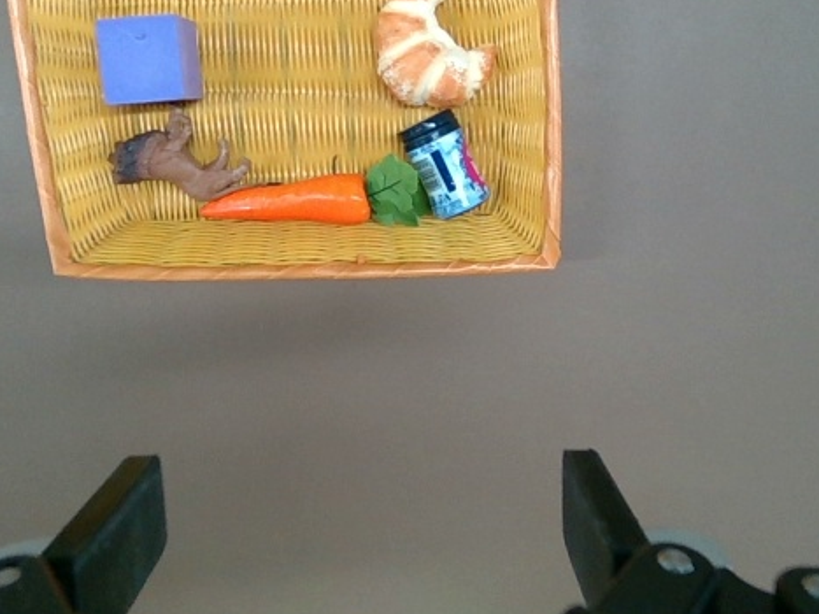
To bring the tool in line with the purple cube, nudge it left.
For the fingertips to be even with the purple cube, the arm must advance 35.1 cm.
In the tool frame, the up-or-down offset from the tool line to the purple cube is 13.9 cm up.
